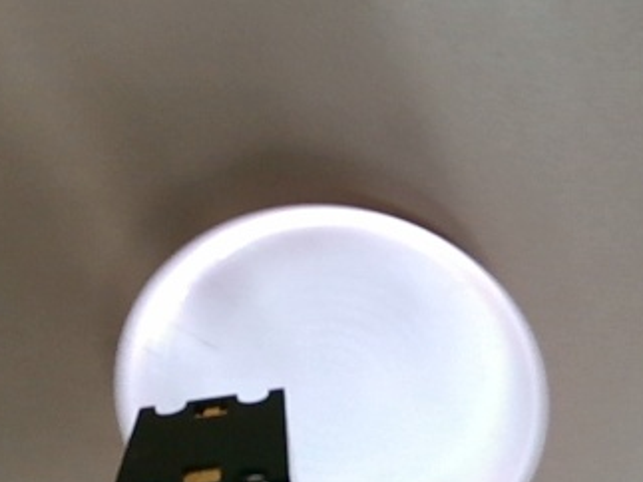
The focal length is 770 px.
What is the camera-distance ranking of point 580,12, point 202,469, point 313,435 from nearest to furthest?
point 202,469 → point 580,12 → point 313,435

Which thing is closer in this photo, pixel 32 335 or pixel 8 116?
pixel 8 116

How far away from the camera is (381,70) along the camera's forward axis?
31.2 cm

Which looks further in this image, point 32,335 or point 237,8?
point 32,335

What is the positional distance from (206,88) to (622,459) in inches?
9.77

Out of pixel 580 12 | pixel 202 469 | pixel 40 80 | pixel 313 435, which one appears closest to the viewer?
pixel 202 469

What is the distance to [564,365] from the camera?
13.39 inches

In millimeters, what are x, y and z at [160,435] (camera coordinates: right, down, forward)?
(-30, 36, 141)

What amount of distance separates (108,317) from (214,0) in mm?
147

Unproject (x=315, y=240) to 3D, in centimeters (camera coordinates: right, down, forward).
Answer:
(-0.3, 0.0, 32.5)

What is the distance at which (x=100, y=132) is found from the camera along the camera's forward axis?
0.327m

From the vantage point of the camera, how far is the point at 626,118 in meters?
0.310

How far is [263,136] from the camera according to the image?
0.322 metres

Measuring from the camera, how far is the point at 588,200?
0.320m

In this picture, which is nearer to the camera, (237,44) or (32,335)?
(237,44)

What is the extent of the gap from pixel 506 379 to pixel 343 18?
0.541ft

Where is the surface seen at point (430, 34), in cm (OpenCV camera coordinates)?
(4.2, -8.0, 30.7)

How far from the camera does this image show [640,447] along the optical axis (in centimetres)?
34.9

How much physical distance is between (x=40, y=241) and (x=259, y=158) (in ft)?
0.353

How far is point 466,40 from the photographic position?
12.05 inches

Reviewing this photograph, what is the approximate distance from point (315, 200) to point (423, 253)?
5.0 cm

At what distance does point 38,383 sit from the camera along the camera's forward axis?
363 mm

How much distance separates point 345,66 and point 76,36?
0.363 ft
